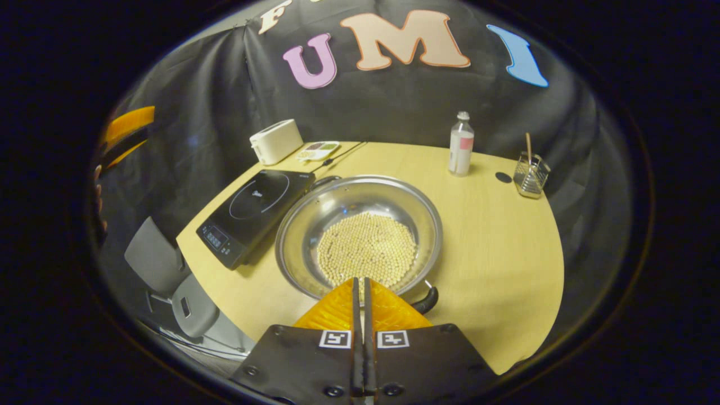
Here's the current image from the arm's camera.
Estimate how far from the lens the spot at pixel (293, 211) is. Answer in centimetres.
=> Around 30.5 cm.
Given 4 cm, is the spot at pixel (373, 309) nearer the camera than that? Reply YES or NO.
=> NO.
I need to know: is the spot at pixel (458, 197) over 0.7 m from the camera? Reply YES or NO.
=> NO.
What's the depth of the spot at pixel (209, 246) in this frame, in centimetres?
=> Around 28.6 cm.
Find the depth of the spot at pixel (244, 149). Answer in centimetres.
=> Around 75.3 cm.
